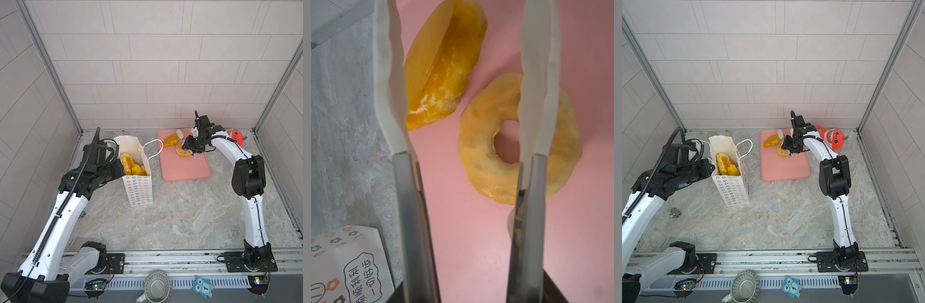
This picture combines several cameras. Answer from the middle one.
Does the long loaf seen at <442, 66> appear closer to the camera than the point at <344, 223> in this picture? yes
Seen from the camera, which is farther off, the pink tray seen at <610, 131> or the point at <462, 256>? the point at <462, 256>
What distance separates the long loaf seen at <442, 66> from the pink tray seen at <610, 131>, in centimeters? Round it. roughly 13 cm
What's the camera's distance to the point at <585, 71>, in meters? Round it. roughly 0.13 m
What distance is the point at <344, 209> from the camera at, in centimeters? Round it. roughly 34 cm
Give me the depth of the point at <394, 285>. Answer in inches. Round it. roughly 11 in
